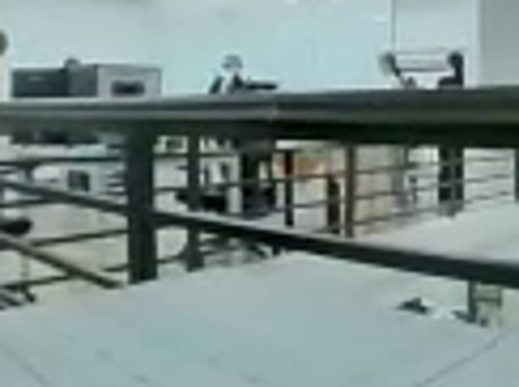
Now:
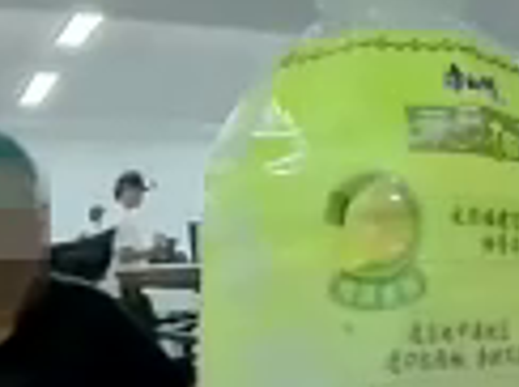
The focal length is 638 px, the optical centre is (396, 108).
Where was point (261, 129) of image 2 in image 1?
moved
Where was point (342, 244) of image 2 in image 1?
moved
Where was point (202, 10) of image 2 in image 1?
out of view
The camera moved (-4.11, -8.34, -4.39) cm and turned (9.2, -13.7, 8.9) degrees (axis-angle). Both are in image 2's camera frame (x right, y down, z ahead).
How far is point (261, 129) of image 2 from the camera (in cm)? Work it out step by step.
Match in image 1: it moved, so can't triangulate
Depth by eye ~ 10.3 cm
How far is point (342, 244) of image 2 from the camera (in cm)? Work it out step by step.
Match in image 1: it moved, so can't triangulate
Depth by eye ~ 9.0 cm
